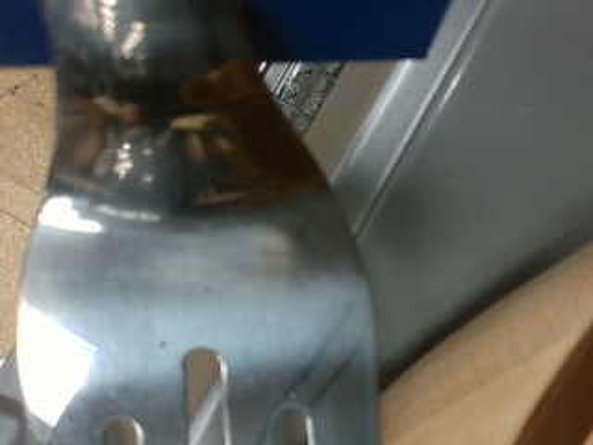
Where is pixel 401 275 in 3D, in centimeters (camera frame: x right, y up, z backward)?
(1.7, -1.0, -10.2)

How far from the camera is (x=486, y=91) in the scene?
0.348ft

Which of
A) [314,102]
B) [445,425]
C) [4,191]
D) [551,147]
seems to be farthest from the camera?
[4,191]

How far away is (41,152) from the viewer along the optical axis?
1.085 feet

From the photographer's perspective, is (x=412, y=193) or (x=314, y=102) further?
(x=314, y=102)

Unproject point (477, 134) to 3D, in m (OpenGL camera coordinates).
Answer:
(0.032, 0.016, -0.105)

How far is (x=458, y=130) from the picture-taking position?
105mm

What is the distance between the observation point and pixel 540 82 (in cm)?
10.7

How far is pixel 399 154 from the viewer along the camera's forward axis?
0.104 m

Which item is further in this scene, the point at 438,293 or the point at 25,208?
the point at 25,208

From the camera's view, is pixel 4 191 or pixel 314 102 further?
pixel 4 191

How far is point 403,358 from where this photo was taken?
0.101 metres

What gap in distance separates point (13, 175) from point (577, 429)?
1.067 feet

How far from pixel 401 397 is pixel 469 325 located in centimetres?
1.6

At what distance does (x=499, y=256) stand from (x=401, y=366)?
2.7 centimetres

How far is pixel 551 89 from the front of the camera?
0.107 m

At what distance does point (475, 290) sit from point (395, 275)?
0.015 metres

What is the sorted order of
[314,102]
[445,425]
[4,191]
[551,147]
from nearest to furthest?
1. [445,425]
2. [551,147]
3. [314,102]
4. [4,191]

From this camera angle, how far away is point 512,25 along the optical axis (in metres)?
0.107

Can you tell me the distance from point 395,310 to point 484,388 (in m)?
0.021

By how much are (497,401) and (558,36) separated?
0.225ft

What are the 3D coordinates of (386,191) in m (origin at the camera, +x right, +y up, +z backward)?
(0.015, 0.005, -0.104)

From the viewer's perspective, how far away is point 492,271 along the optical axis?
104 millimetres
